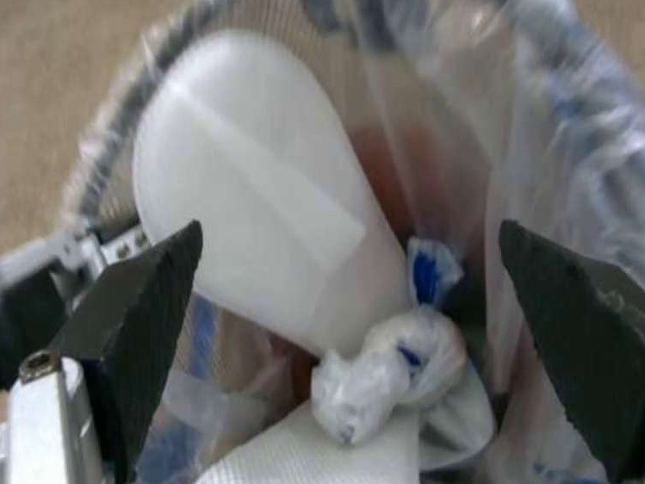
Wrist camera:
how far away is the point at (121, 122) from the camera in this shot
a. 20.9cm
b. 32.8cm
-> a
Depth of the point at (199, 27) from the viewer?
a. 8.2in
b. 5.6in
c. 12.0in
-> a
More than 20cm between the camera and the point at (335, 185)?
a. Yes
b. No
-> a
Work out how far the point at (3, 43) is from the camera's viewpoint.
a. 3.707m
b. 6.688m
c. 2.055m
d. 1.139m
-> d
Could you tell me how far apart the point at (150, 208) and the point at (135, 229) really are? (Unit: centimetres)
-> 2.0cm
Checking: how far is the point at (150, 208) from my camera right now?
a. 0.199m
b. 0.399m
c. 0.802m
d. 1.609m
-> a
